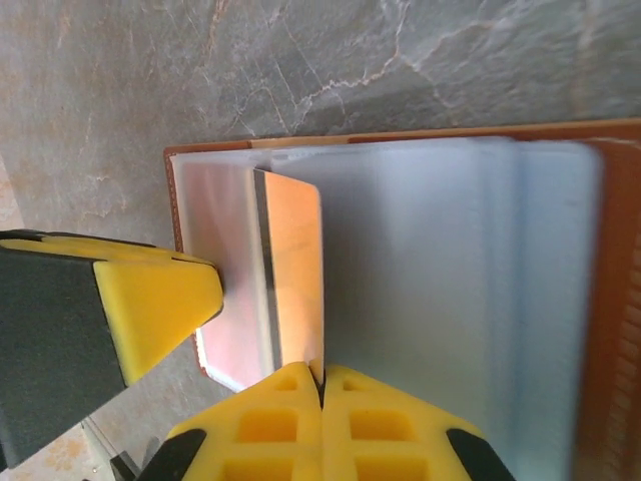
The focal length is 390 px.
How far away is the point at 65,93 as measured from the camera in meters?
0.24

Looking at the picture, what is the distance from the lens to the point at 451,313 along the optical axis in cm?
7.4

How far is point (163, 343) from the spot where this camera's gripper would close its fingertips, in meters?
0.05

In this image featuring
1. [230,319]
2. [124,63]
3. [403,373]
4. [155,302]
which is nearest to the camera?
[403,373]

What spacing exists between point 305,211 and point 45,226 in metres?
0.43

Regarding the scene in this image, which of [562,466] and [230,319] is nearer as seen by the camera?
[562,466]

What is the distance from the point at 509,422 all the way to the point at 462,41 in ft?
0.23

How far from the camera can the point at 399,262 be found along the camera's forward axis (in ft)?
0.26

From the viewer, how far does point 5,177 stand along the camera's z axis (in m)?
0.51

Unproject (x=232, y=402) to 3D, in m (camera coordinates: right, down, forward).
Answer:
(-0.017, 0.031, 0.072)

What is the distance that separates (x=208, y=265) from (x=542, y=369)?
106 millimetres

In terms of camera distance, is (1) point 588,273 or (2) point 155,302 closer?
(1) point 588,273

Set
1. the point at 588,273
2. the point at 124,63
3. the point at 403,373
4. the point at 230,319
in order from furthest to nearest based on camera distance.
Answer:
the point at 124,63, the point at 230,319, the point at 403,373, the point at 588,273

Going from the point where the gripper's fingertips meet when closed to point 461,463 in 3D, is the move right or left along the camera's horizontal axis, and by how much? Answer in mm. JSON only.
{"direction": "right", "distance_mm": 19}

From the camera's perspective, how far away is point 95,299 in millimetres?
105

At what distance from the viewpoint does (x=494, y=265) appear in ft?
0.22

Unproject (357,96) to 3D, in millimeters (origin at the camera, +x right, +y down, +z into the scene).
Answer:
(8, -33, 91)

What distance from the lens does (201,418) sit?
0.220ft

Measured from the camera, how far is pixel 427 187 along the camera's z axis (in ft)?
0.24

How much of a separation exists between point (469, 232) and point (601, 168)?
22mm

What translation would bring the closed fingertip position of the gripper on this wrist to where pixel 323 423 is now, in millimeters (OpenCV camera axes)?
(-1, -4, -28)

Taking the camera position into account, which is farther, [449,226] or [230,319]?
[230,319]

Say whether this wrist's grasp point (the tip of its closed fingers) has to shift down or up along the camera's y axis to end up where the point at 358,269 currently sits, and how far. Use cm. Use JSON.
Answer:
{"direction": "up", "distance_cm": 2.8}

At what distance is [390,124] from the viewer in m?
0.09

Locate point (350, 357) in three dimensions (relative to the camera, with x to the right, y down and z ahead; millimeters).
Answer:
(6, 28, 93)

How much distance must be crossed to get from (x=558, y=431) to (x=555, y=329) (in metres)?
0.02

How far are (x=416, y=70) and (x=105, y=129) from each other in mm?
191
